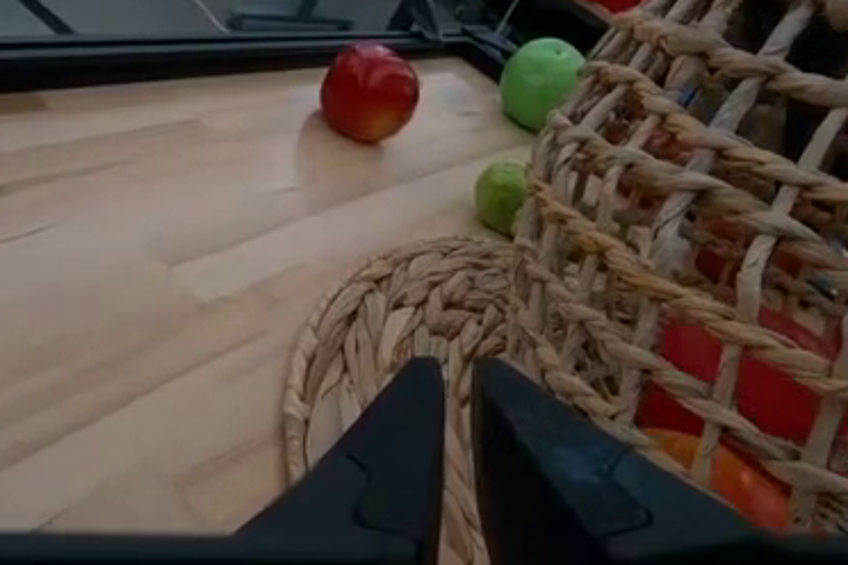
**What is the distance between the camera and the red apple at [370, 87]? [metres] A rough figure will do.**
about 0.48 m

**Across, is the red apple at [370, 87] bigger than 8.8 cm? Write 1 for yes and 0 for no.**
0

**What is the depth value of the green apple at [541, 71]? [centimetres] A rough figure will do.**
about 66 cm

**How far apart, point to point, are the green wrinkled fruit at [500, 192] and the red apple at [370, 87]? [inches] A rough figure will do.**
about 4 in

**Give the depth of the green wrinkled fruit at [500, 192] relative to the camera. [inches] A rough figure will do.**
about 19 in

